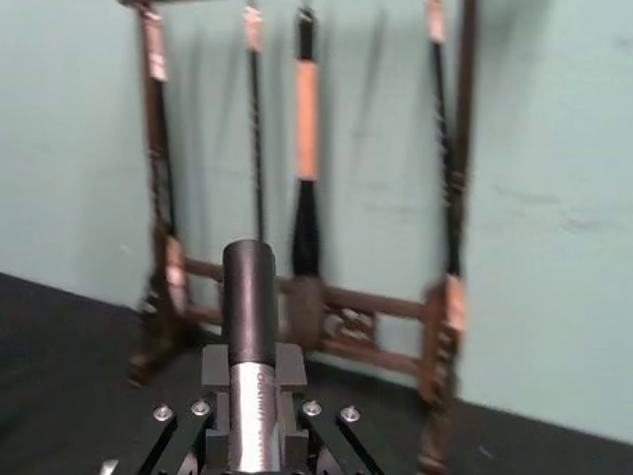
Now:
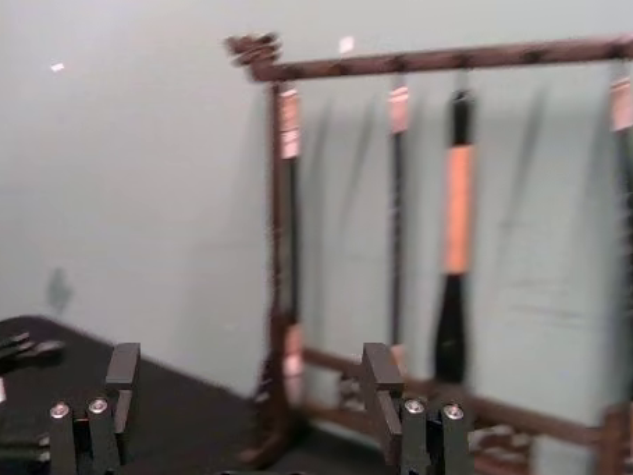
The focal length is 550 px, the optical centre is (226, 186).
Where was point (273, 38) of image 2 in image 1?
out of view
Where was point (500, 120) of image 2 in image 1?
[347, 38]
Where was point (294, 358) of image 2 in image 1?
[175, 269]
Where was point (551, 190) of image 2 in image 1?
[391, 101]
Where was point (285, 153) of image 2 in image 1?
[152, 76]
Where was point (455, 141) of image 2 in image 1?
[301, 57]
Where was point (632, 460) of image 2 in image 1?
[446, 326]
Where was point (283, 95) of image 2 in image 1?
[147, 19]
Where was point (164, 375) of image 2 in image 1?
[65, 301]
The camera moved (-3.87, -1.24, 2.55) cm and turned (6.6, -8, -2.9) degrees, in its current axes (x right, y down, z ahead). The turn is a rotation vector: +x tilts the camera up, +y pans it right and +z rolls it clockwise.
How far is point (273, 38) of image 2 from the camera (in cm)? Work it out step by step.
Match in image 1: out of view, so can't triangulate
Depth ≈ 43.9 cm
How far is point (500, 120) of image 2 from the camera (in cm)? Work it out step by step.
Match in image 1: (347, 38)
Lens distortion: small
With the camera's turn undone = (347, 38) rotated by (-6.6, 8, 2.9) degrees = (433, 108)
Disparity in x = 433 - 500 = -67 px
Pixels from centre = 433 - 226 = 207 px
Depth = (focal length × move right - pixels from centre × move ahead) / disparity = (550 × (-3.87) - 207 × 2.55) / (-67) = (-2128.5 - 527.85) / (-67) = -2656.35 / (-67) = 39.6 cm
